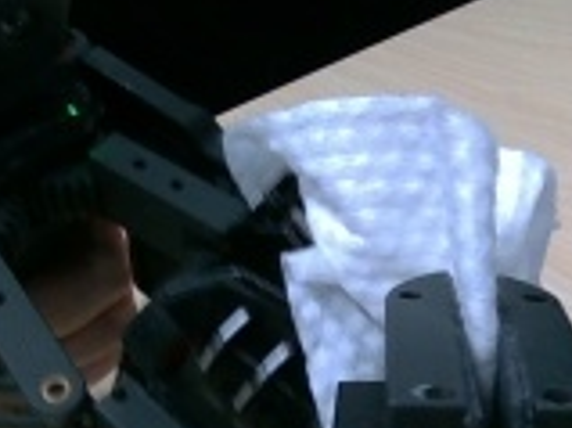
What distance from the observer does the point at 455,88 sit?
483 mm

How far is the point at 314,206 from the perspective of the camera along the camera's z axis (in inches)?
4.65

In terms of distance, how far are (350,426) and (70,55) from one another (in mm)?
134

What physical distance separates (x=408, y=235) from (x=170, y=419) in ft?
0.196

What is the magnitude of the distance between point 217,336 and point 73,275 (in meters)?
0.080

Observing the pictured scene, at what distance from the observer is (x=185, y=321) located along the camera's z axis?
141 millimetres

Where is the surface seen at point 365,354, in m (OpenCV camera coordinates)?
(0.012, 0.021, 0.112)

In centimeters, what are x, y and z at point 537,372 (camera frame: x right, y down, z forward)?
(2.7, 1.7, 7.9)

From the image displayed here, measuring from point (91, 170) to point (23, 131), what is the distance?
16mm

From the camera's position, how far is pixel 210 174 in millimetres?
187

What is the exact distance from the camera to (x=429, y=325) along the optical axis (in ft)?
0.295

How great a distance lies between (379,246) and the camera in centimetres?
11.3

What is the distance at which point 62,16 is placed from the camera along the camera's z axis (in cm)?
16.9

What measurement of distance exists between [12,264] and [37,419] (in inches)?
1.89

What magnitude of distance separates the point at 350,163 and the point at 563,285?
20.9 centimetres

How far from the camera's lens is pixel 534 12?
1.825 ft

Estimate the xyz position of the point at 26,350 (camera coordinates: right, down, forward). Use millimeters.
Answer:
(-47, 26, 149)

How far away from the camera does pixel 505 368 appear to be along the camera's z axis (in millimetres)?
87
